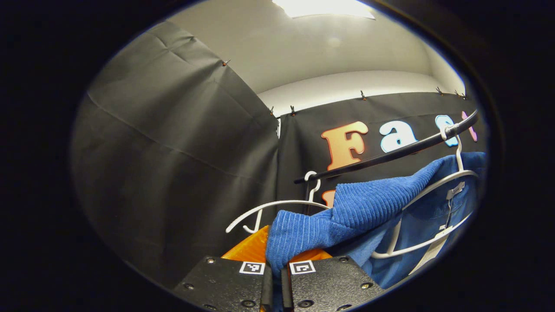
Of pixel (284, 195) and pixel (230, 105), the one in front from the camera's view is pixel (230, 105).
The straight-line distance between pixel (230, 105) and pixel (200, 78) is 9 inches.
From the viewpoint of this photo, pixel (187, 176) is 15 inches away.
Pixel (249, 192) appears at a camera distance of 24 inches.
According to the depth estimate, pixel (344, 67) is 59 inches from the camera.
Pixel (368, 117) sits 26 inches from the camera.
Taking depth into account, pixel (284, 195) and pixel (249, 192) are 9 inches apart.
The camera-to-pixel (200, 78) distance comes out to 18 inches.
